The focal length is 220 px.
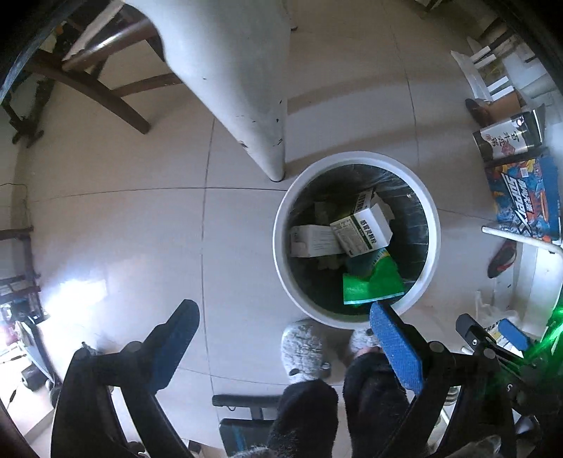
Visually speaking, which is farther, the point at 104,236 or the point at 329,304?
the point at 104,236

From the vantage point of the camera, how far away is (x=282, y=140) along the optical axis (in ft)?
0.769

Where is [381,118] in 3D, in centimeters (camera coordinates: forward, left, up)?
(49.2, -27.6, 34.3)

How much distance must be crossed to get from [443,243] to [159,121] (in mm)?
939

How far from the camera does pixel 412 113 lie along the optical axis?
485 millimetres

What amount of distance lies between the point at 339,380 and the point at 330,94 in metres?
0.850

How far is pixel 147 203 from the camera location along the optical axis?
1.727 ft

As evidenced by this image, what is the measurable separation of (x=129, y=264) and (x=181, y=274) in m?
0.199

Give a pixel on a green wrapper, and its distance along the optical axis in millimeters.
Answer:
[373, 282], 265 millimeters

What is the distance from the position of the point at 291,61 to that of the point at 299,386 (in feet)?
2.941

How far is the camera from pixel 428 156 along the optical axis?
0.497 metres

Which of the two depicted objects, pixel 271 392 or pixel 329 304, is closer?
pixel 329 304

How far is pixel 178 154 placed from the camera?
51.4cm

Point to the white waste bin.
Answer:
(357,162)

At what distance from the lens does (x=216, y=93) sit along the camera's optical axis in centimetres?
10.4

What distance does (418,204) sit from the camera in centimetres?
27.3

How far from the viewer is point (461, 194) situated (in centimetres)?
50.3

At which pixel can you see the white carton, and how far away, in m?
(362,229), 0.312 m

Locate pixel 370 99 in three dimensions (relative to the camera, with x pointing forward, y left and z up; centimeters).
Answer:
(48.7, -25.2, 40.5)
